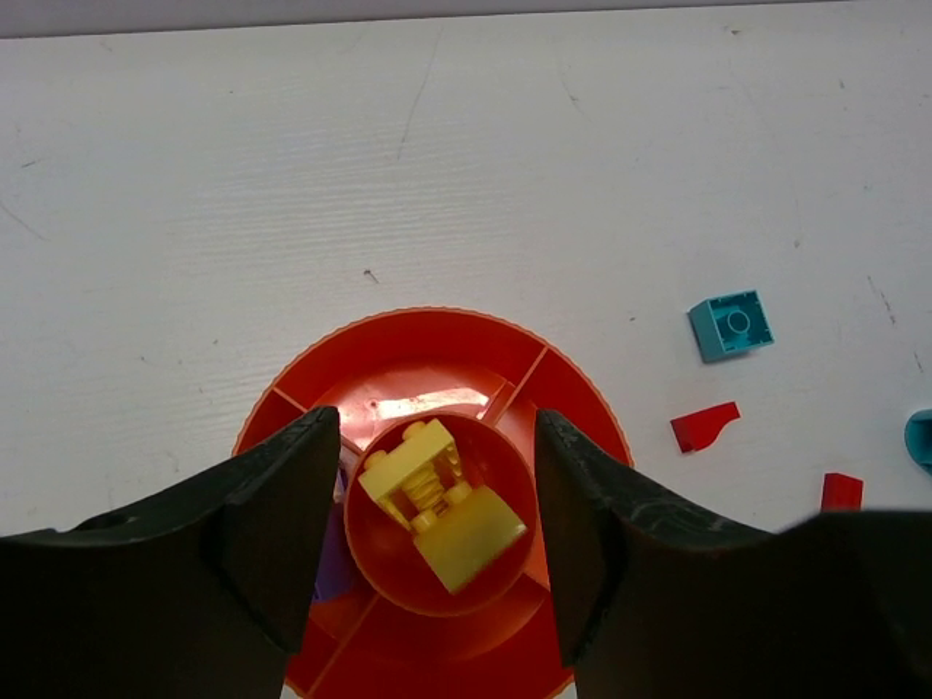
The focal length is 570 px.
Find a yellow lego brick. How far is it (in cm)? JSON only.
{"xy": [481, 527], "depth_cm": 19.2}
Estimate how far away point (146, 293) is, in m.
0.304
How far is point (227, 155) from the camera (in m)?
0.327
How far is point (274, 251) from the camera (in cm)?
31.6
